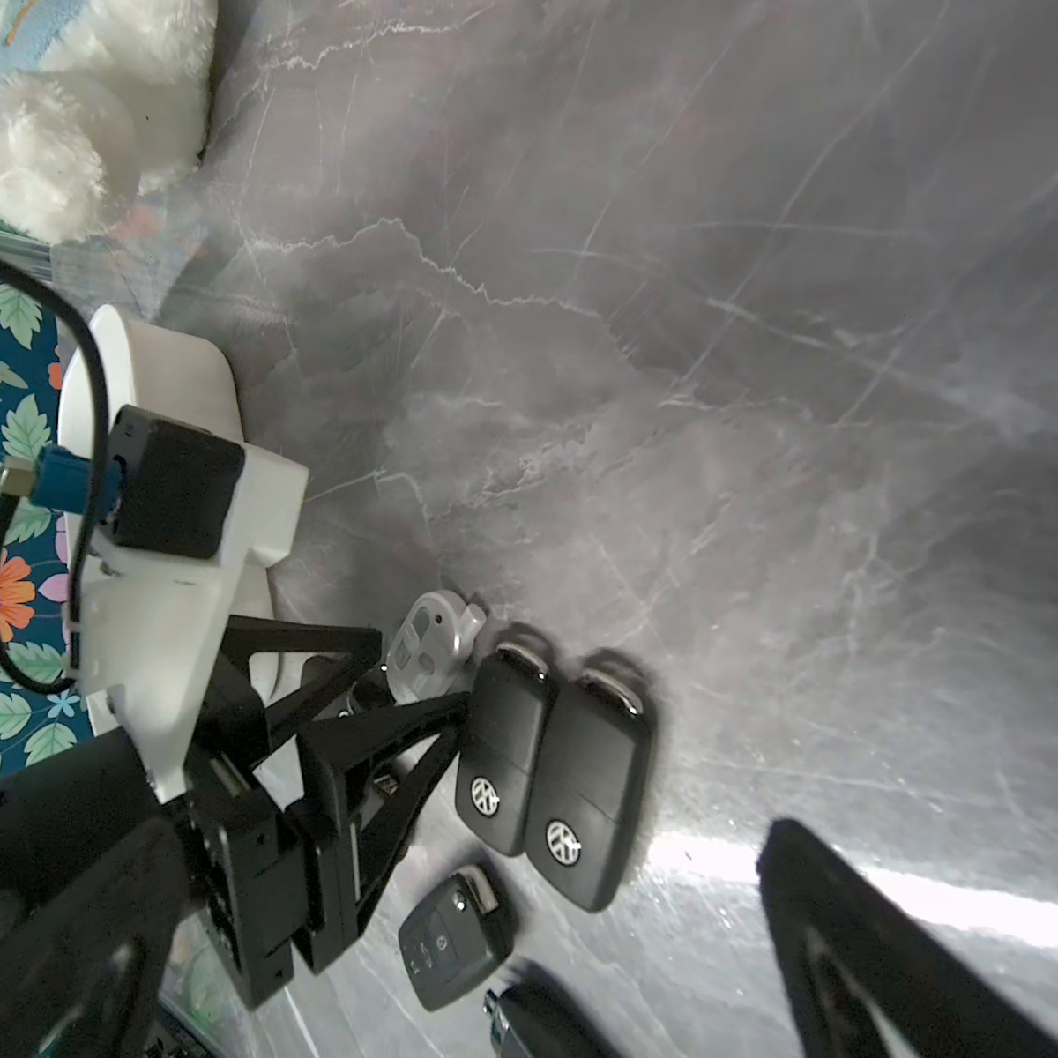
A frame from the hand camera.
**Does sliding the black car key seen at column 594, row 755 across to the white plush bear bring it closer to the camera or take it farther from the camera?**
farther

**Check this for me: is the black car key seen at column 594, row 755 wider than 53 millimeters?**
nope

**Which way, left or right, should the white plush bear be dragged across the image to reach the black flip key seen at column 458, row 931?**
right

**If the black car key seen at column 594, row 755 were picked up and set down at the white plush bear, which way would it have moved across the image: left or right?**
left

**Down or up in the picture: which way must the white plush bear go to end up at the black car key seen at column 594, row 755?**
down

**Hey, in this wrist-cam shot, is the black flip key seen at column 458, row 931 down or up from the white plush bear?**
down

